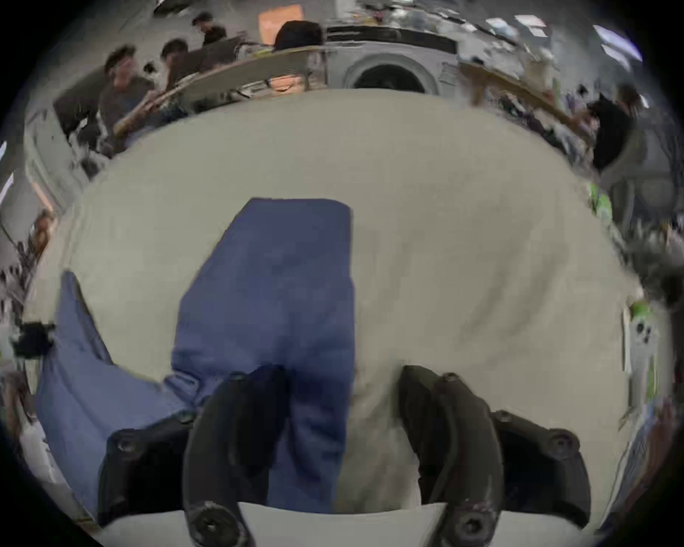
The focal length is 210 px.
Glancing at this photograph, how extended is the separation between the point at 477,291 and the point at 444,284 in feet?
0.08

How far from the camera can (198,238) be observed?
140mm

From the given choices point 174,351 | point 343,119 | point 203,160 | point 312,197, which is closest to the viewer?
point 174,351

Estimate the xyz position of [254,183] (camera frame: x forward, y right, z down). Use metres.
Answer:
(0.173, -0.082, -0.085)

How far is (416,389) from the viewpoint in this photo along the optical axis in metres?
0.08

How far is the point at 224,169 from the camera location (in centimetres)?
19.3

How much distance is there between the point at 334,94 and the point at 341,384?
1.842 ft

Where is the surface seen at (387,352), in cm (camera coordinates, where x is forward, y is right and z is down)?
(9.9, 2.3, 4.0)

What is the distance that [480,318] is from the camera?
0.11 metres

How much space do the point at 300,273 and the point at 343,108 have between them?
1.118 feet

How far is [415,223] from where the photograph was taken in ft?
0.47

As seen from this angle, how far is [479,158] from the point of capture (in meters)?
0.21

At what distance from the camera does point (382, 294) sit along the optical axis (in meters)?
0.12

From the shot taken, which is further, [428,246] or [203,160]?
[203,160]

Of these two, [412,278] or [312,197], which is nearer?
[412,278]

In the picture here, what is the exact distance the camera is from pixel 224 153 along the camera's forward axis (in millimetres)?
218

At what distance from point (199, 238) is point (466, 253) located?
0.662 feet

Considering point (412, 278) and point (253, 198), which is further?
point (253, 198)

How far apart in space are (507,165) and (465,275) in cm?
23.9

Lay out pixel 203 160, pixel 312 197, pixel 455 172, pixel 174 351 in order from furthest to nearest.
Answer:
pixel 203 160 → pixel 455 172 → pixel 312 197 → pixel 174 351

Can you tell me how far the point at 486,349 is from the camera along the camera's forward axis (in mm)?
97

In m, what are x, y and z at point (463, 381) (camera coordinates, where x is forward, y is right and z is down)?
(0.090, 0.065, 0.057)

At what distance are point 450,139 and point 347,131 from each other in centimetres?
15.0
